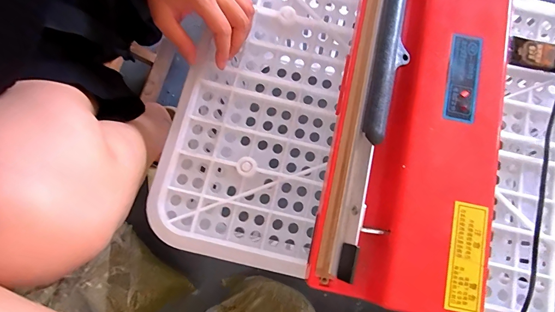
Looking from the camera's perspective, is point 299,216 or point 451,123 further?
point 299,216

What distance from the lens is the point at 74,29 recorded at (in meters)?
0.366

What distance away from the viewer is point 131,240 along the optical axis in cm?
57.7

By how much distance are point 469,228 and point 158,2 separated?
38.6 centimetres

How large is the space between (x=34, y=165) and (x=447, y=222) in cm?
32.2

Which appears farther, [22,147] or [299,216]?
[299,216]

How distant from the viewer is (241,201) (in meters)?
0.360

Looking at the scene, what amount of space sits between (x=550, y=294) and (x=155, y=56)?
2.588 feet

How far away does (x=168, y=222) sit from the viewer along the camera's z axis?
35.4 centimetres

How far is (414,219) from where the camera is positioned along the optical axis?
25.8cm

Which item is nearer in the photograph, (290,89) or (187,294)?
(290,89)

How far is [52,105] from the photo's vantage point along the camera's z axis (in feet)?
0.975

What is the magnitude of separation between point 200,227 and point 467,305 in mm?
273

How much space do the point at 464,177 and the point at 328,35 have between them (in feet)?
0.811

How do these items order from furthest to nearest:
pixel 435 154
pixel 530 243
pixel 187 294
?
pixel 187 294 > pixel 530 243 > pixel 435 154

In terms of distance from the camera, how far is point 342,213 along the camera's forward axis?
0.880 ft

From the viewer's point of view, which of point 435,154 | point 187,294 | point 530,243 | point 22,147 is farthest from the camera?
point 187,294

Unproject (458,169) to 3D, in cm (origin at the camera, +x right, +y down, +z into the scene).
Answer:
(16.5, 1.2, 27.0)

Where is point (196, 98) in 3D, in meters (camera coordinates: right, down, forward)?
(-0.097, -0.070, 0.389)

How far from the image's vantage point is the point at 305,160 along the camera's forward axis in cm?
37.3

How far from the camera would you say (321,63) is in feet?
1.320

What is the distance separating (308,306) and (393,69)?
44.5 centimetres

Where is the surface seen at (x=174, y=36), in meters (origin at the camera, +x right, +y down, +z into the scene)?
(-0.115, -0.134, 0.366)
